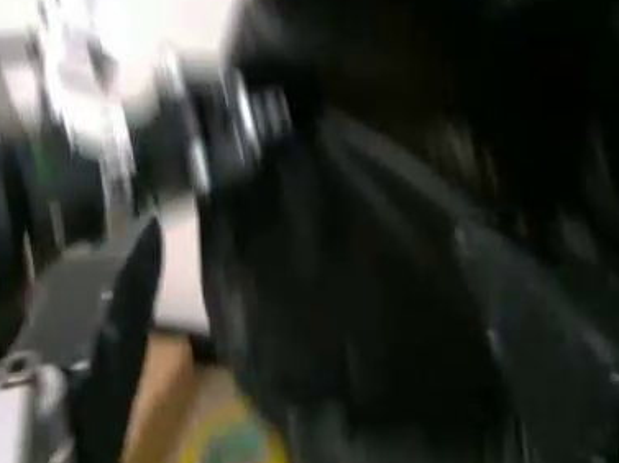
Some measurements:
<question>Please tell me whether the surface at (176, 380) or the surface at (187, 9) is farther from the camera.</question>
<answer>the surface at (176, 380)</answer>
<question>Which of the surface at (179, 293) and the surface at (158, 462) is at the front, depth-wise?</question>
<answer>the surface at (158, 462)</answer>
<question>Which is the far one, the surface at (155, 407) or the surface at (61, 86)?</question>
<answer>the surface at (155, 407)</answer>
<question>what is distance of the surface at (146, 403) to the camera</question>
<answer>about 0.662 metres</answer>
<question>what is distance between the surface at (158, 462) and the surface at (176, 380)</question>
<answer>about 0.083 metres</answer>
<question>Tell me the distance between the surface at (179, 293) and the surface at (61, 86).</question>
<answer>about 0.561 metres</answer>
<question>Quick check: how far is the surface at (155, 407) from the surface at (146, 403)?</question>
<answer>about 0.015 metres</answer>
